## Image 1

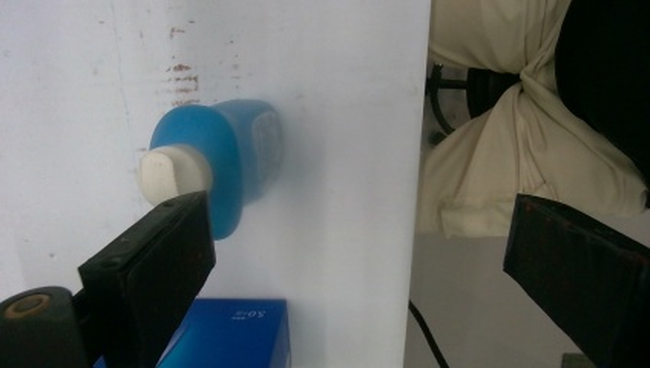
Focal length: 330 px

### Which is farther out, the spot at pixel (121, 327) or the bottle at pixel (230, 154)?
bottle at pixel (230, 154)

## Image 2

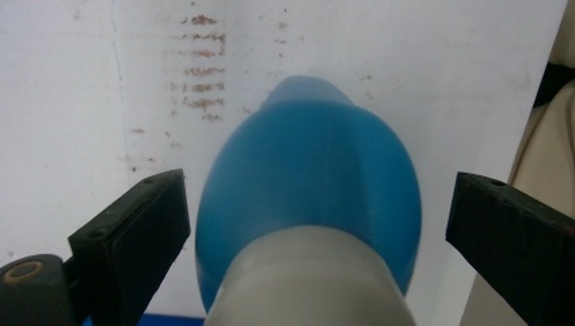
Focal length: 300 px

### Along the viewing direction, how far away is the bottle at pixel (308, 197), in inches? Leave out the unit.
2.1

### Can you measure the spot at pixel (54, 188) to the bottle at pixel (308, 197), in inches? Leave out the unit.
10.6

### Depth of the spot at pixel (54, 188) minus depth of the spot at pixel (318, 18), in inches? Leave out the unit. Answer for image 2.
1.5

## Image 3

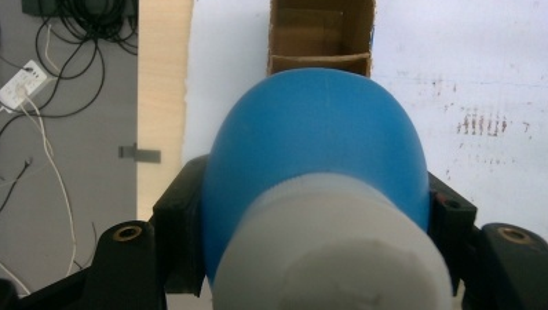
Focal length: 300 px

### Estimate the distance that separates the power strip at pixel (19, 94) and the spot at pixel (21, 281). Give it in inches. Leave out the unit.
32.9

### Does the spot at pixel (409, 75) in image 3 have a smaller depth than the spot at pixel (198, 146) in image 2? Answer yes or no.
no

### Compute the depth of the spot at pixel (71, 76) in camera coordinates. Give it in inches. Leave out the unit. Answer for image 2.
8.5

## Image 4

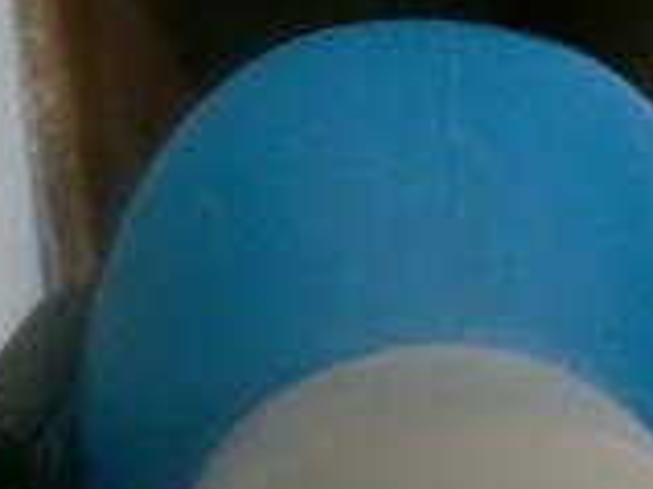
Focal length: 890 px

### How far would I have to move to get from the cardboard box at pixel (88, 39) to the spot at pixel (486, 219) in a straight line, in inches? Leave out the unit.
3.5

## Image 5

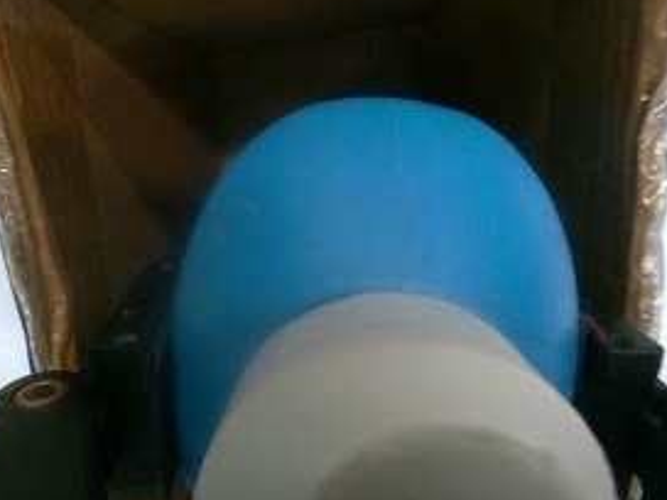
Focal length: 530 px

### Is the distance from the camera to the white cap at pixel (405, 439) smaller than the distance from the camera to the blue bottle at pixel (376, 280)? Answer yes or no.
yes

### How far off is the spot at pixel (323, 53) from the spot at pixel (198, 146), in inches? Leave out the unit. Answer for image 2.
4.6

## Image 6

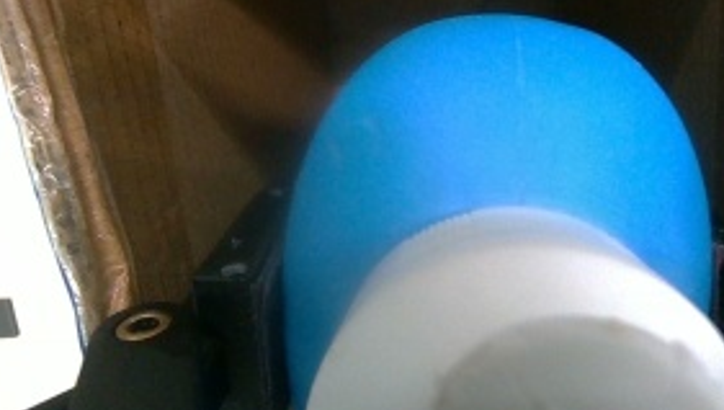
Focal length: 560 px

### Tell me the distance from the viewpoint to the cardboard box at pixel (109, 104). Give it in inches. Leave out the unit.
3.3

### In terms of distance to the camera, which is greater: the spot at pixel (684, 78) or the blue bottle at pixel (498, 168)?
spot at pixel (684, 78)

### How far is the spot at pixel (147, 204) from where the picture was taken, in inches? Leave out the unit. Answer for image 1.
14.4

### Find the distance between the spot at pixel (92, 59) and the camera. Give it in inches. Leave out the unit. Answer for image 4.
5.5

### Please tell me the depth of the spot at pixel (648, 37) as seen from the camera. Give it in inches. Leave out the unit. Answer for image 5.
3.1

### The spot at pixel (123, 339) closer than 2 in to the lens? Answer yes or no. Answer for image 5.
no

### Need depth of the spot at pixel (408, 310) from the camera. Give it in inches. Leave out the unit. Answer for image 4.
2.8

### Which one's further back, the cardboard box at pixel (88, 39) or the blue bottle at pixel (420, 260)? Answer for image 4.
cardboard box

